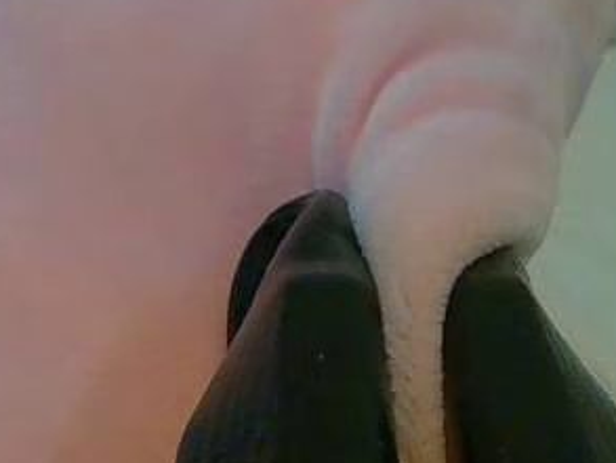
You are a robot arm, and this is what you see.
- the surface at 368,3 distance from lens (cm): 11.7
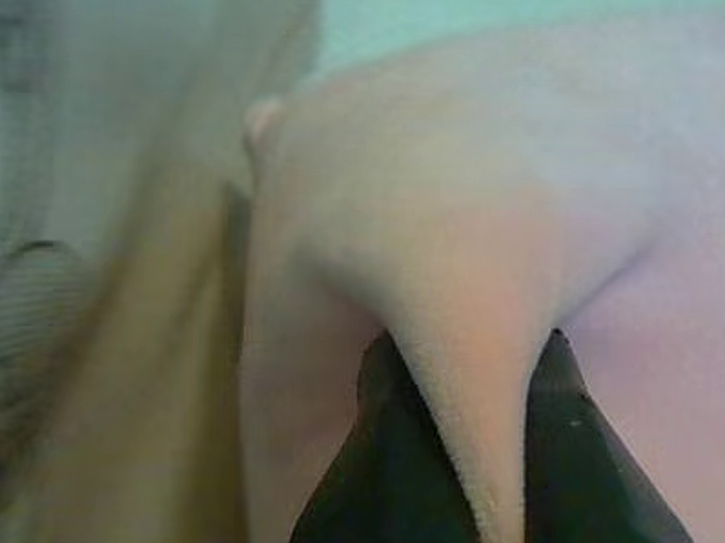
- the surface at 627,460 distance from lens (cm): 6.5
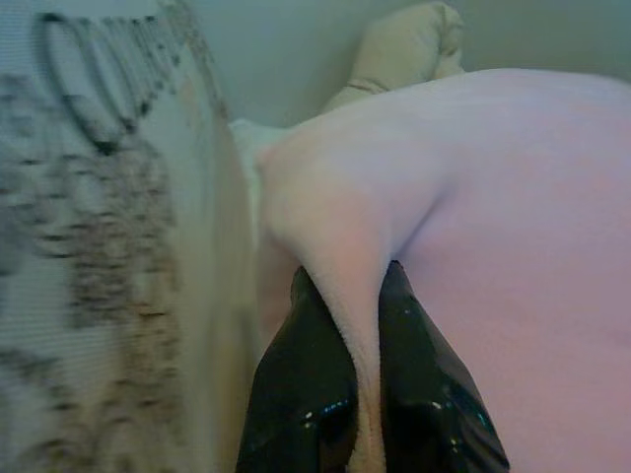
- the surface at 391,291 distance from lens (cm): 7.0
